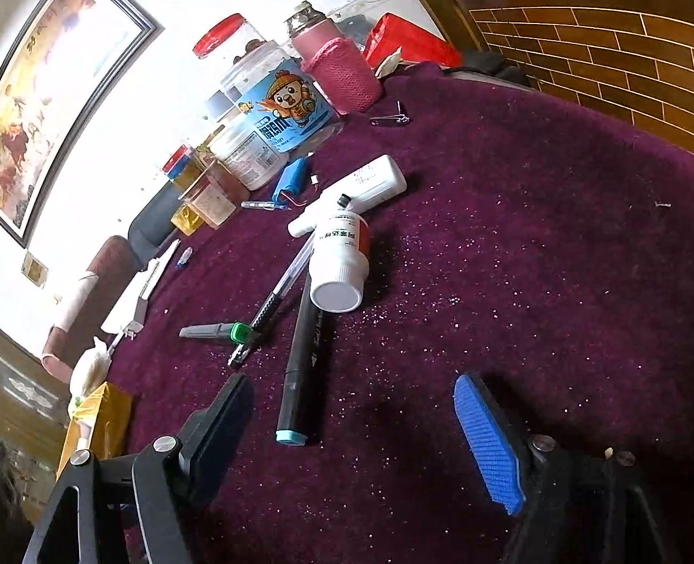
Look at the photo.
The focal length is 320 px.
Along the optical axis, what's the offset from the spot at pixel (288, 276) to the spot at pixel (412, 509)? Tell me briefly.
Close to -12.1 centimetres.

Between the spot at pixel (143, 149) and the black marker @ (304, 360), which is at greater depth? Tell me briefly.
The spot at pixel (143, 149) is the farther one.

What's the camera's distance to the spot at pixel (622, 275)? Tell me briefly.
The spot at pixel (622, 275) sits about 9.4 centimetres away.

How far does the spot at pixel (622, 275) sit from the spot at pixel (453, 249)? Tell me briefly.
That's roughly 9.1 centimetres.

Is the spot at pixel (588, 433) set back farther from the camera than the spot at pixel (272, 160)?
no

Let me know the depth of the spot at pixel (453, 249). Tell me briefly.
Approximately 16.6 centimetres.

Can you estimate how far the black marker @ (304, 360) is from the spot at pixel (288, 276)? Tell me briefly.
Around 7.2 centimetres.

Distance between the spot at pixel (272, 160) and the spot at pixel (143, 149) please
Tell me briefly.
Around 159.4 centimetres.

